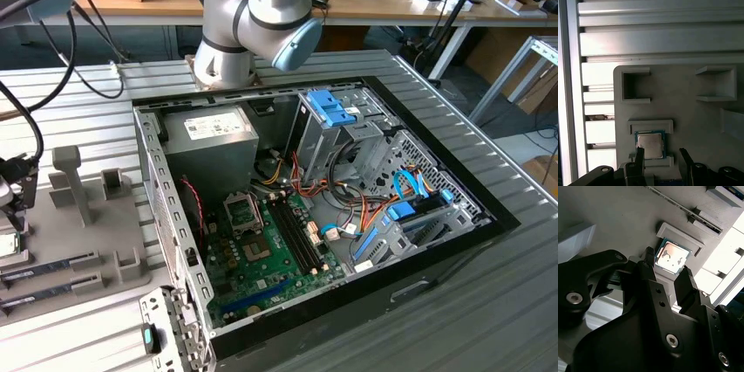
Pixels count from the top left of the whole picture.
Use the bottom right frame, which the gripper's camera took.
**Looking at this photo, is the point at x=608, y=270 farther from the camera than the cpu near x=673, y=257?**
No

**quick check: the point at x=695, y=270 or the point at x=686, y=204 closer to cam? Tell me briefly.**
I'd say the point at x=686, y=204.

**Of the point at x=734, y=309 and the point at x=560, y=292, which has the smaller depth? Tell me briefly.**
Closer: the point at x=560, y=292

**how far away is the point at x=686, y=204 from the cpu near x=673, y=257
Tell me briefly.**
Roughly 6.1 cm.

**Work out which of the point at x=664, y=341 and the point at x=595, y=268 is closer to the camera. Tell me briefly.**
Pretty sure it's the point at x=664, y=341.

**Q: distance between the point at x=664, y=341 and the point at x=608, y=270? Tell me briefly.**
6.1 cm

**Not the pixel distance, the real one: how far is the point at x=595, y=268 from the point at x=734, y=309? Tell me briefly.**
About 141.1 cm.

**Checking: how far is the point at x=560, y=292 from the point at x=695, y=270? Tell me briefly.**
17.3 cm

